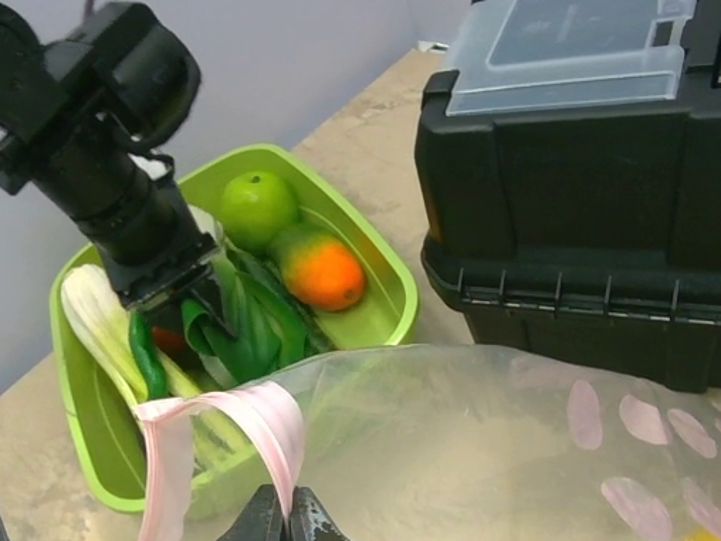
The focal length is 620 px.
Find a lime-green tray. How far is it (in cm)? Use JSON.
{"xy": [375, 324], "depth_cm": 52.4}
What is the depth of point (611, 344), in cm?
37.1
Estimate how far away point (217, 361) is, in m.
0.499
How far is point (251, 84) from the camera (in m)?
0.712
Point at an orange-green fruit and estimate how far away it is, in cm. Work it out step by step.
Position in the image: (312, 256)
Edge pixels: (293, 294), (344, 243)
Size in the image = √((344 − 293)² + (294 − 243)²) = 72 px
Actual size ≈ 6.2 cm
Depth = focal length × actual size ÷ size in the image = 620 × 6.2 ÷ 72 = 53.4 cm
